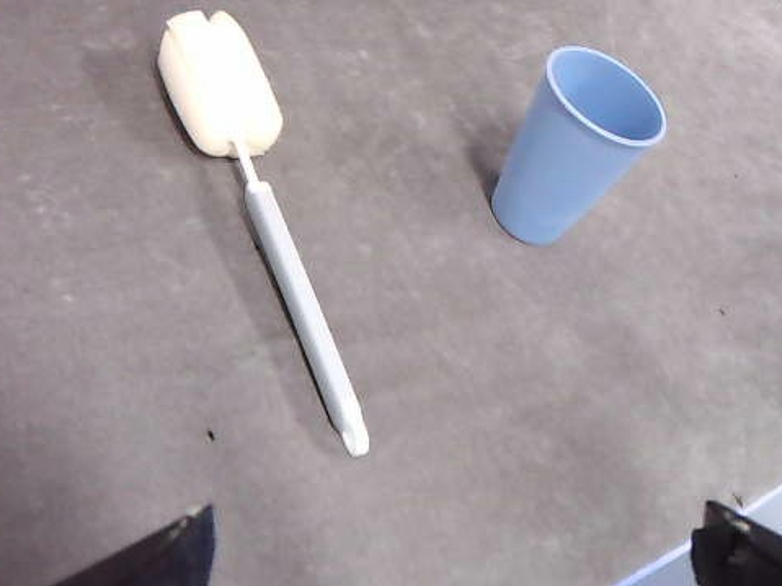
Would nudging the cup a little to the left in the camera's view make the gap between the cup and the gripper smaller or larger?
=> smaller
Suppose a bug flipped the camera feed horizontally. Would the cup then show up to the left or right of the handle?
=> left
